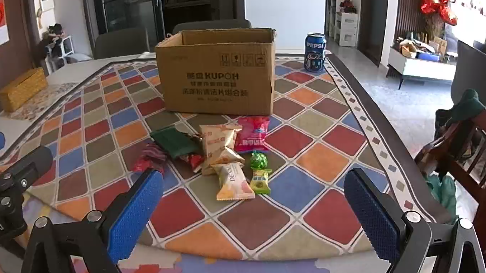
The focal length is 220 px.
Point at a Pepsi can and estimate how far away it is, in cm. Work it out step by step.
Pixel: (315, 52)
Opposite edges: (313, 72), (316, 32)
Apparent size = sqrt((316 - 313)^2 + (72 - 32)^2) = 40 px
True size ≈ 11.7 cm
Distance = focal length * true size / apparent size = 220 * 11.7 / 40 = 64.3 cm
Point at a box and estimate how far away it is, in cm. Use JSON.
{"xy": [217, 71], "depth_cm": 40.2}
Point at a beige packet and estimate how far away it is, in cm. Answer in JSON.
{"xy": [220, 143], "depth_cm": 31.4}
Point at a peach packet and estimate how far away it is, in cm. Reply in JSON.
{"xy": [233, 182], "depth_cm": 27.2}
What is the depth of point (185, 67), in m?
0.404
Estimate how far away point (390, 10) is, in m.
2.160
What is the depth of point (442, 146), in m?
0.372
